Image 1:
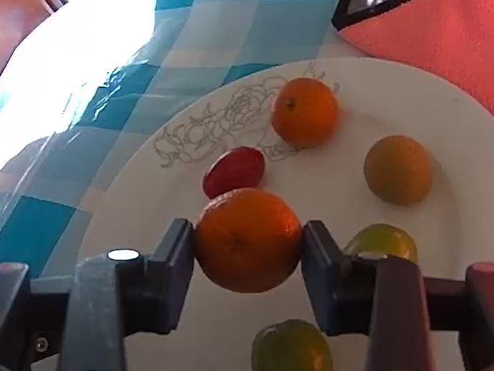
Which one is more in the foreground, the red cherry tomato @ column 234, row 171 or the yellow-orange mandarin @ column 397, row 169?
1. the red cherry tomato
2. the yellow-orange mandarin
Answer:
2. the yellow-orange mandarin
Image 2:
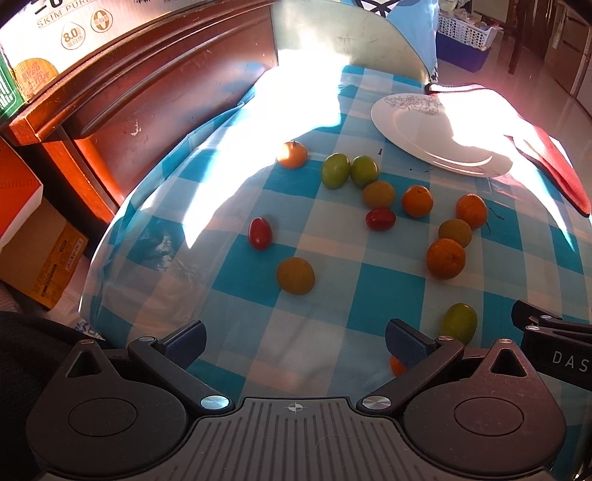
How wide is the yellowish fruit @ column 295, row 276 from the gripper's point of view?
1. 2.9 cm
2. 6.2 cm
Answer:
1. 2.9 cm
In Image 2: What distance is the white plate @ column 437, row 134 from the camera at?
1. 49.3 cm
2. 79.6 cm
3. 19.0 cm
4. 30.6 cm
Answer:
4. 30.6 cm
